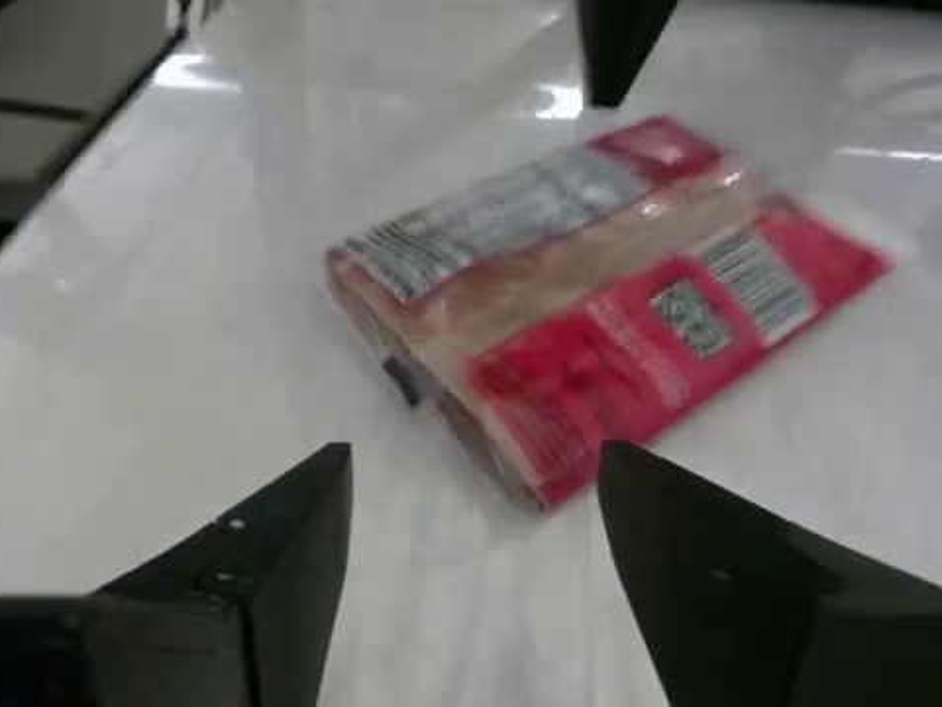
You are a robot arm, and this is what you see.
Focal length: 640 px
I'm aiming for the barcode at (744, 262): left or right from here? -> right
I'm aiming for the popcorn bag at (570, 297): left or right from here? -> right
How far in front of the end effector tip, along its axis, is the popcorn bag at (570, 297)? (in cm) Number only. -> 7.7
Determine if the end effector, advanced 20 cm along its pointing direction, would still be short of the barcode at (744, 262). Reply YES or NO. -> NO.
